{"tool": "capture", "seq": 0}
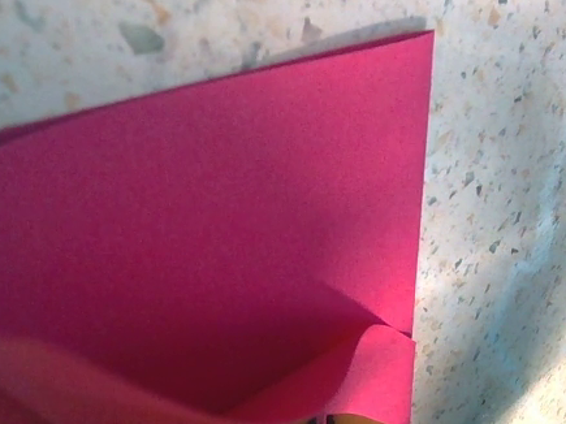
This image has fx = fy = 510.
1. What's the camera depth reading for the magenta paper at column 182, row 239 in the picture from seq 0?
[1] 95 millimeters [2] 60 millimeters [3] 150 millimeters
[2] 60 millimeters
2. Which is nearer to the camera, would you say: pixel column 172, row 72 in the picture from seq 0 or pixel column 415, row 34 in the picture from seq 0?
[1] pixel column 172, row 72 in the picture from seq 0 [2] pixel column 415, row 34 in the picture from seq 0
[1] pixel column 172, row 72 in the picture from seq 0
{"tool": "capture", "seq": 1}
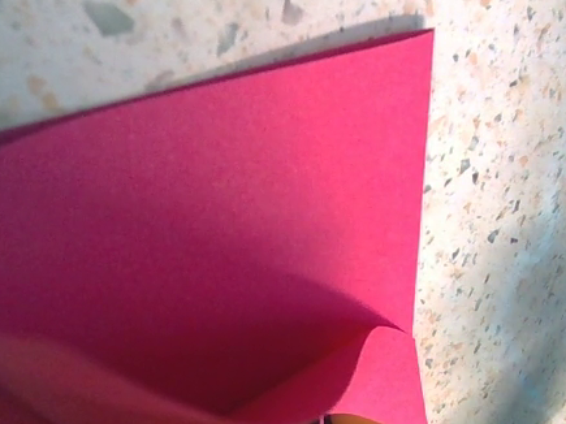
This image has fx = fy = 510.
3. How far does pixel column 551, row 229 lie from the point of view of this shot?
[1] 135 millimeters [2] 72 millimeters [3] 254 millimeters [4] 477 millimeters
[1] 135 millimeters
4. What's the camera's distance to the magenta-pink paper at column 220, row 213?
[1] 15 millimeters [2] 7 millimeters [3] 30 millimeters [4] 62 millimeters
[4] 62 millimeters
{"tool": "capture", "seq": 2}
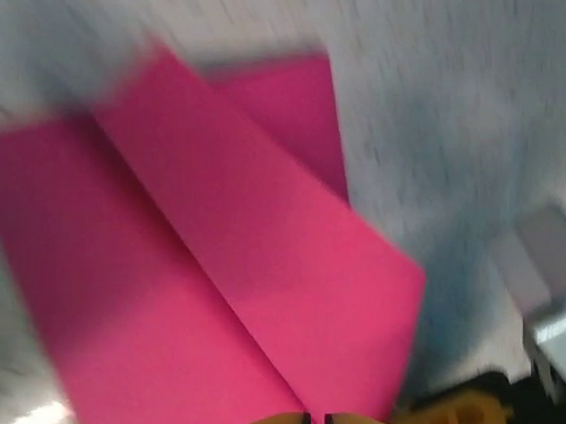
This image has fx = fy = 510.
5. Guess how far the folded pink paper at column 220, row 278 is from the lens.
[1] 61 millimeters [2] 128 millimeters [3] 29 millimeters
[2] 128 millimeters
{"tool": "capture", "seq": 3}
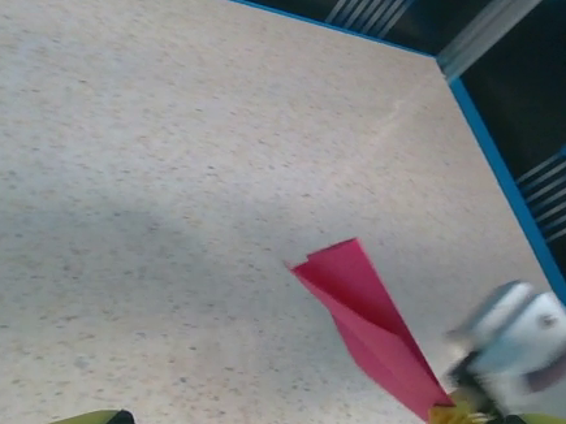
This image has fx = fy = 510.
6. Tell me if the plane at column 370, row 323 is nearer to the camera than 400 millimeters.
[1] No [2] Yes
[2] Yes
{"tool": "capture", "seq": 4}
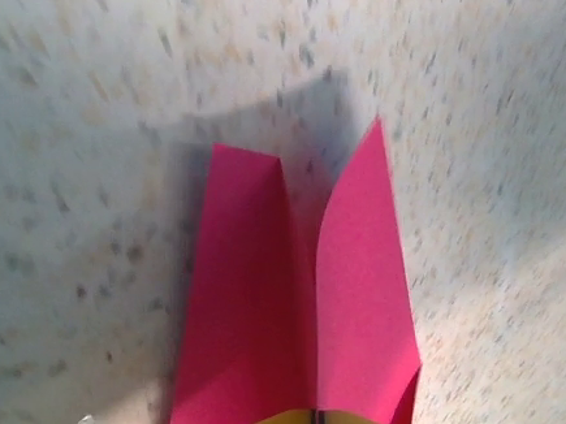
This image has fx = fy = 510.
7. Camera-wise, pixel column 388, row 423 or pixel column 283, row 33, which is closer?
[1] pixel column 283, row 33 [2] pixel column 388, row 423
[1] pixel column 283, row 33
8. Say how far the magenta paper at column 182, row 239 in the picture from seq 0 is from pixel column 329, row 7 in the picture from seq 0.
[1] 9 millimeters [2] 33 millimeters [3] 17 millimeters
[2] 33 millimeters
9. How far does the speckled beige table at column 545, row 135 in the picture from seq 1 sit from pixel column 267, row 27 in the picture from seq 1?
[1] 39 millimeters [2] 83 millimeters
[2] 83 millimeters
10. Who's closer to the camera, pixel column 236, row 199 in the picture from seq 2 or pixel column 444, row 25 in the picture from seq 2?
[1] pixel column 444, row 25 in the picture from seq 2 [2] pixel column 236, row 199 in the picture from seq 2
[2] pixel column 236, row 199 in the picture from seq 2
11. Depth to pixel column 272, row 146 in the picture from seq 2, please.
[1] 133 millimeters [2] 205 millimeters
[1] 133 millimeters
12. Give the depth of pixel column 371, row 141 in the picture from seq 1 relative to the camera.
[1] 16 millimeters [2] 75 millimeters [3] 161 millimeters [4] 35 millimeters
[2] 75 millimeters
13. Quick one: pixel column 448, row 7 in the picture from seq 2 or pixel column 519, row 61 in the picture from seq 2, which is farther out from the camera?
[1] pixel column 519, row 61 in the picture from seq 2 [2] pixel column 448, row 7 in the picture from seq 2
[1] pixel column 519, row 61 in the picture from seq 2
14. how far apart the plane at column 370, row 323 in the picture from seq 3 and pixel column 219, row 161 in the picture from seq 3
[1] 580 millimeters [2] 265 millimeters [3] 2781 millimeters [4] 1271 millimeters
[2] 265 millimeters
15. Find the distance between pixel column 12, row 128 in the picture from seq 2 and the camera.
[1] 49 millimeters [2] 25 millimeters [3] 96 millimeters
[3] 96 millimeters
